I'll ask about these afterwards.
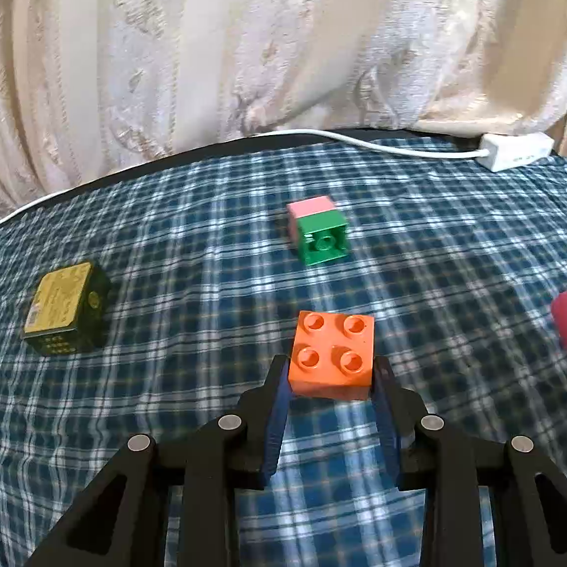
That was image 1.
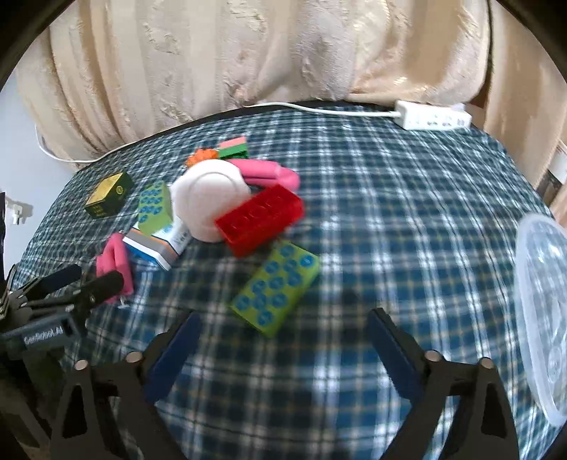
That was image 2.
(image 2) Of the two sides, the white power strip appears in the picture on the right.
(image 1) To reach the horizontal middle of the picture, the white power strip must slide left.
